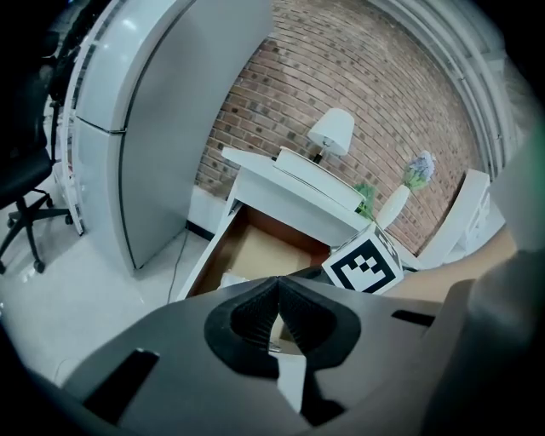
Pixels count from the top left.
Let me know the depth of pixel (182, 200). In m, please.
0.708m, roughly.
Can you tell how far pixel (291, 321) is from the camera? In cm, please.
Roughly 8.1cm from the viewpoint.
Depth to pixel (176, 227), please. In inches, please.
Depth: 30.2in.
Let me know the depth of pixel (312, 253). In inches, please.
It's about 16.6in away.
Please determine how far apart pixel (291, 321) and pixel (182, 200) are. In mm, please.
I'd say 881mm.
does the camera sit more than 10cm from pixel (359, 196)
yes
